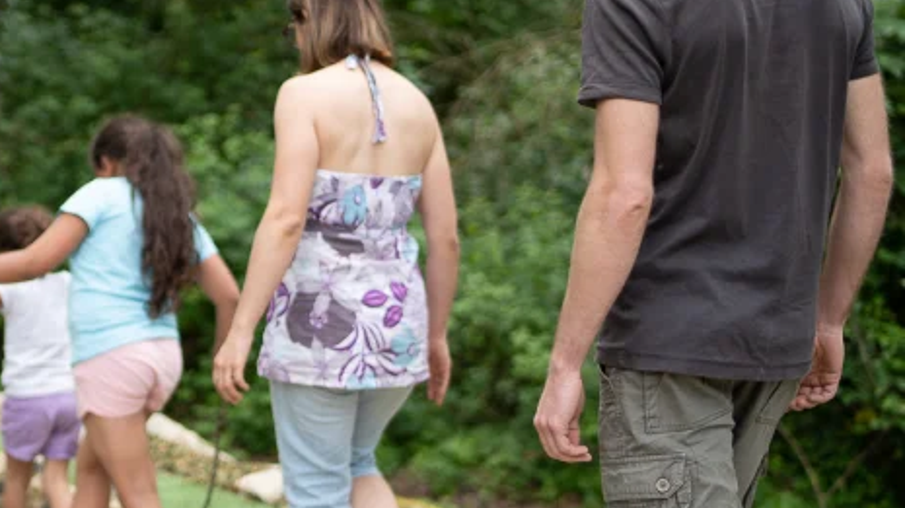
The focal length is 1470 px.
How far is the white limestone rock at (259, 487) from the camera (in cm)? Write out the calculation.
Endpoints: (234, 485), (284, 485)
Physical size ≈ 22.3 cm
Size in pixels = 284 - 234 = 50 px
Distance from the camera = focal length · physical size / size in pixels = 1470 · 22.3 / 50 = 655.6 cm
